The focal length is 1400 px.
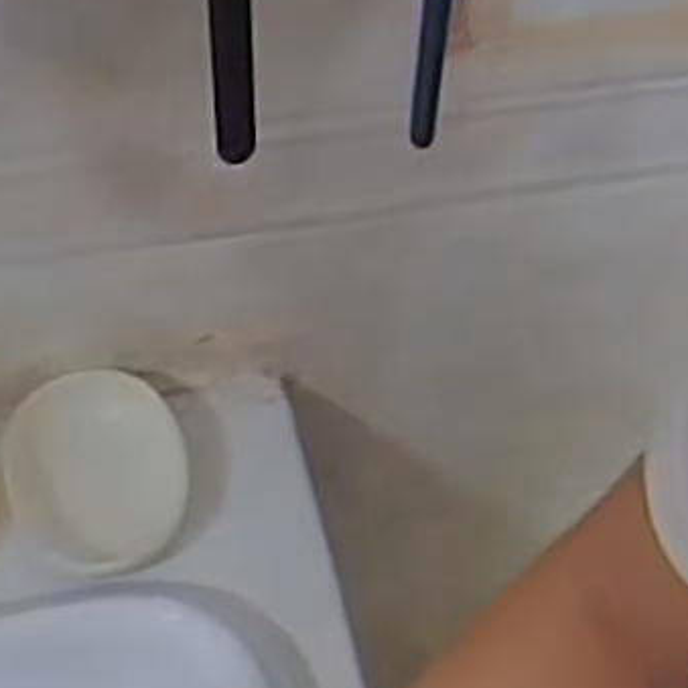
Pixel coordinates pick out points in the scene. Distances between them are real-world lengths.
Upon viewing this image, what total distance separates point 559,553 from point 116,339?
0.394m

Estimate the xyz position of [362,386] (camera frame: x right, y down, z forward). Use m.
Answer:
(0.011, 0.025, 0.846)

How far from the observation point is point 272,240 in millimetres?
747

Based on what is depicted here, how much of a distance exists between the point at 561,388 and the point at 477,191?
195 millimetres

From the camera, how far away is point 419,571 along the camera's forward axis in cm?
107.4

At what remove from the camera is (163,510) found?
0.745 m

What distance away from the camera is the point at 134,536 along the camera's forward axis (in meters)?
0.734

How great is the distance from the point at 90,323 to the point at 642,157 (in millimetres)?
313

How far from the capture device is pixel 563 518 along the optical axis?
1041 mm

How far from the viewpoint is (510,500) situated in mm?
1017

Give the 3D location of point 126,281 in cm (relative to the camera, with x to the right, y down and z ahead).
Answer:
(-11.7, -3.4, 74.8)

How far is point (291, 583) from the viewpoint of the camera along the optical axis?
28.55 inches

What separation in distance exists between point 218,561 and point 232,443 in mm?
77

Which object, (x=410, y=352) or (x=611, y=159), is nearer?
(x=611, y=159)

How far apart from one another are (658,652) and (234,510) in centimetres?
35.5

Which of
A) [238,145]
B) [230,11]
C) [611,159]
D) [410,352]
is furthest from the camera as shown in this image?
[410,352]

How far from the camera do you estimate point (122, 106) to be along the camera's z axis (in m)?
0.652

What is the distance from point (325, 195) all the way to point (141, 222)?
0.097m

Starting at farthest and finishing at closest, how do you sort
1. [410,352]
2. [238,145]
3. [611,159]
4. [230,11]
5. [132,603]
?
[410,352] → [611,159] → [132,603] → [238,145] → [230,11]

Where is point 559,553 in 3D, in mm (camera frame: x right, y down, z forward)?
(65, 63, 440)

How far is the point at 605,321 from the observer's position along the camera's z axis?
0.846m

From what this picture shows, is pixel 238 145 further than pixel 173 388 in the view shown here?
No

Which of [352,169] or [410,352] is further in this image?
[410,352]
